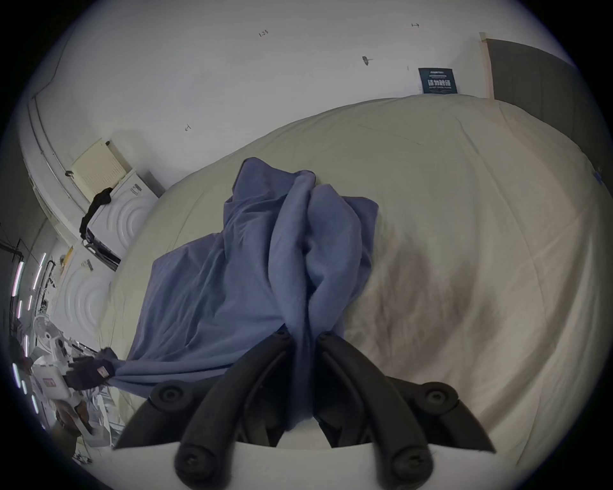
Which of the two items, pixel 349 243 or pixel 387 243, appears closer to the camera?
pixel 349 243

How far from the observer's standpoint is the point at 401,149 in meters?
0.248

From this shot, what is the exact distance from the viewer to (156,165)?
3.187ft

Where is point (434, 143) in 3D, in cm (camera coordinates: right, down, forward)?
(21.7, -17.4, 22.7)

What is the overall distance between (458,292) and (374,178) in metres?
0.179

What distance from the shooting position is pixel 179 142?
83.3 centimetres

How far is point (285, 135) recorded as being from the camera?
0.548 meters

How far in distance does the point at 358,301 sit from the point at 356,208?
9.4 cm

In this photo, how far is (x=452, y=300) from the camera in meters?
0.111

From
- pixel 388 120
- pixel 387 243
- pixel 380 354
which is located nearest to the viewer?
pixel 380 354

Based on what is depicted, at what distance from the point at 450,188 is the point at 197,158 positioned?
1245mm

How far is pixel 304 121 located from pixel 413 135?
19.08 inches

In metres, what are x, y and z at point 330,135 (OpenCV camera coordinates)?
(0.058, -0.275, 0.396)

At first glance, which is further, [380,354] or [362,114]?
[362,114]

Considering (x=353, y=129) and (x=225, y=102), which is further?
(x=225, y=102)

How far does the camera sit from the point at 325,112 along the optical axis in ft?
1.975

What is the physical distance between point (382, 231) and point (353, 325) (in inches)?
3.87

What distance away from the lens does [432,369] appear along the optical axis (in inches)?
3.54

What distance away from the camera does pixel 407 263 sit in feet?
0.480

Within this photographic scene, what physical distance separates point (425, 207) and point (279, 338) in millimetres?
190

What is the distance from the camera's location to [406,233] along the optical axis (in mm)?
164

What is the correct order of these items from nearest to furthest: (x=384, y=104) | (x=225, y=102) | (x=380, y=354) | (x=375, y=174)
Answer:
(x=380, y=354), (x=375, y=174), (x=384, y=104), (x=225, y=102)

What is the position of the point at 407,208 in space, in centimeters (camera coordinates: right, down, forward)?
(11.1, -4.1, 17.9)
